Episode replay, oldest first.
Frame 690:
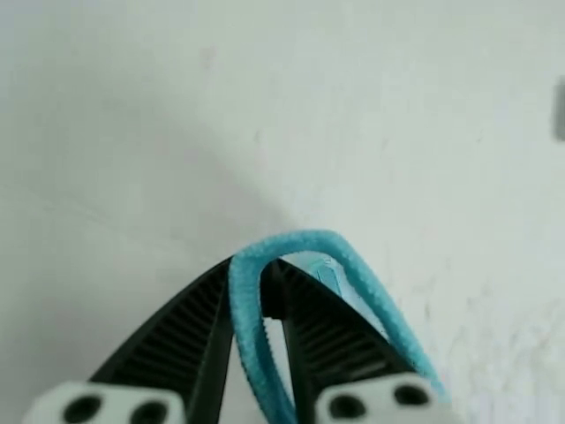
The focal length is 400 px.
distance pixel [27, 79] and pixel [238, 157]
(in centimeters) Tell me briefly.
Somewhere around 11.4 cm.
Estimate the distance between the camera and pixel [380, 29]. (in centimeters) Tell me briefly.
Roughly 20.6 cm from the viewpoint.
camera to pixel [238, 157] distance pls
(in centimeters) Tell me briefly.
Somewhere near 21.7 cm.
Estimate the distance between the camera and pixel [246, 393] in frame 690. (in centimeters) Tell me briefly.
Approximately 24.5 cm.
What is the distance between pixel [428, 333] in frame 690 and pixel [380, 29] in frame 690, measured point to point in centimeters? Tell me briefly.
Approximately 17.4 cm.
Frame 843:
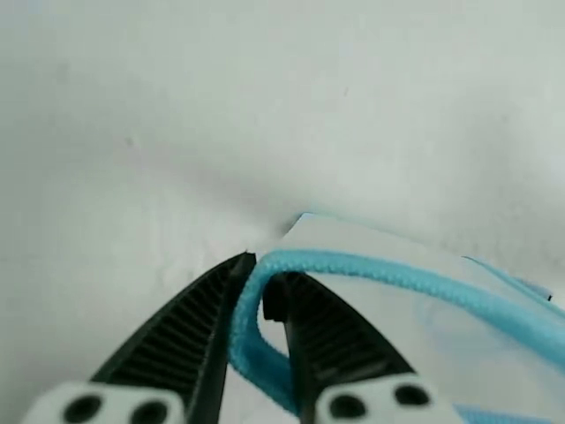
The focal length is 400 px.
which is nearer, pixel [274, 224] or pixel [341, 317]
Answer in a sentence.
It's pixel [341, 317].
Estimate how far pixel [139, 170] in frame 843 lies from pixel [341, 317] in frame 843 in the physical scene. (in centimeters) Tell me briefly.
Best guess: 21.0 cm.
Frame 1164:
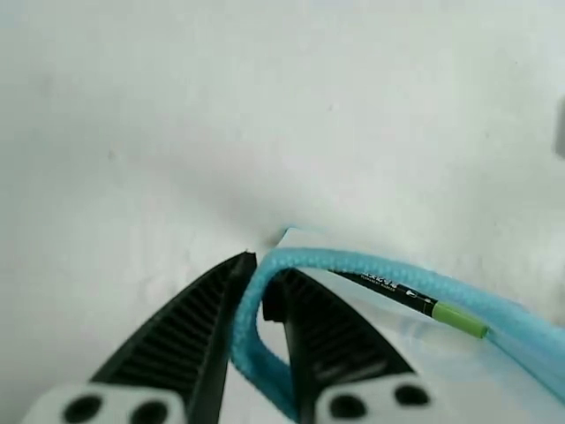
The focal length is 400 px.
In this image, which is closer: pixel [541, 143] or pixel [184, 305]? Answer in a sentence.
Pixel [184, 305] is nearer.
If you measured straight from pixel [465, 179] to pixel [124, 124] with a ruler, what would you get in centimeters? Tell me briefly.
approx 24.0 cm
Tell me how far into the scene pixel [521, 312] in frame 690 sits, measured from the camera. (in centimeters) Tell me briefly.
Maybe 24.1 cm.
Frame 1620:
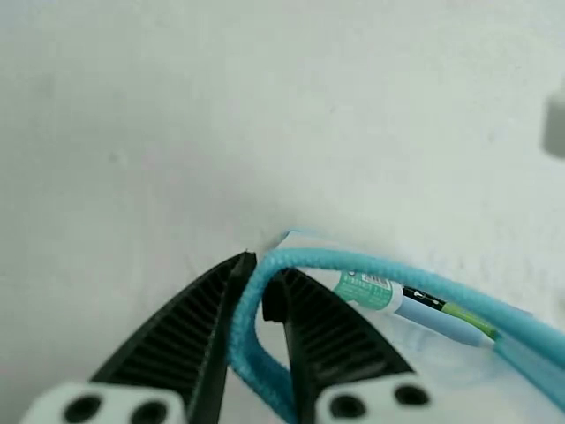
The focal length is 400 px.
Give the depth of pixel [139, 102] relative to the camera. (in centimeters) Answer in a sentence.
I'd estimate 26.0 cm.
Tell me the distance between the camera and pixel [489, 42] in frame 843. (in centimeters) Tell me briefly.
About 28.6 cm from the camera.
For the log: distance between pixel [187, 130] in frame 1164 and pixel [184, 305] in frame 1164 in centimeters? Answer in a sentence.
That's roughly 18.7 cm.
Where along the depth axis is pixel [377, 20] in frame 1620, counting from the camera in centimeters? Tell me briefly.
Estimated at 26.9 cm.
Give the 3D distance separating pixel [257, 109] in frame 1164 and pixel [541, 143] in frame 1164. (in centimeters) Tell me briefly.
roughly 20.7 cm
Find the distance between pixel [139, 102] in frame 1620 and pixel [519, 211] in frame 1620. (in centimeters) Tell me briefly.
Estimated: 26.8 cm.
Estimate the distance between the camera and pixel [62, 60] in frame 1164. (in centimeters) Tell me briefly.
Approximately 26.7 cm.
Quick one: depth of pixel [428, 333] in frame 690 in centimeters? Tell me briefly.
24.1 cm.
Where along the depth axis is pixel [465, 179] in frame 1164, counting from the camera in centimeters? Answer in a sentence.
The depth is 28.8 cm.
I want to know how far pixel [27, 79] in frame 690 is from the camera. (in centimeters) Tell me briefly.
20.6 cm or so.
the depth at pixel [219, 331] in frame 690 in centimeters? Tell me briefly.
10.3 cm or so.
